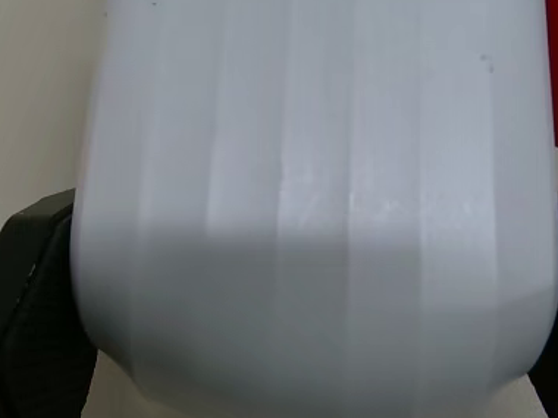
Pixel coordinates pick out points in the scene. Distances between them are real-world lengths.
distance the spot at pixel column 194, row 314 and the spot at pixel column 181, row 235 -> 0.3 inches
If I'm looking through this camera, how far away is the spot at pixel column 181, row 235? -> 2.5 inches
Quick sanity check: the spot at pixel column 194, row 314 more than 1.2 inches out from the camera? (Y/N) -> Y
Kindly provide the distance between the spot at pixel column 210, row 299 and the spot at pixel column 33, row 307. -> 0.8 inches
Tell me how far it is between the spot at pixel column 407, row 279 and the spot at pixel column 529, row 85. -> 1.1 inches
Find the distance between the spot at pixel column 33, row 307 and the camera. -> 2.5 inches
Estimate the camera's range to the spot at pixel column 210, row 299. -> 2.5 inches
